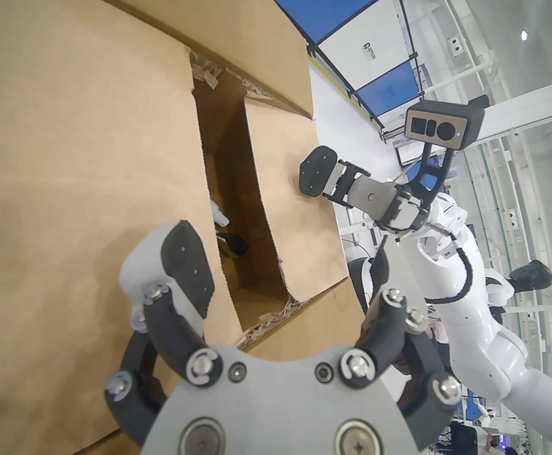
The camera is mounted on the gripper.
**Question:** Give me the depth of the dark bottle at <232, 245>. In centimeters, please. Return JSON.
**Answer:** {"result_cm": 32.7}

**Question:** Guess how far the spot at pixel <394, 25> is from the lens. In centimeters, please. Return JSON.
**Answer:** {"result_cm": 244.6}

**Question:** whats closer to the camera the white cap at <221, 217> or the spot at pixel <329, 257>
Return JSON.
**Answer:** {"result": "spot at pixel <329, 257>"}

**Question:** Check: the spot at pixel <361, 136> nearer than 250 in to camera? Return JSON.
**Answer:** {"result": true}

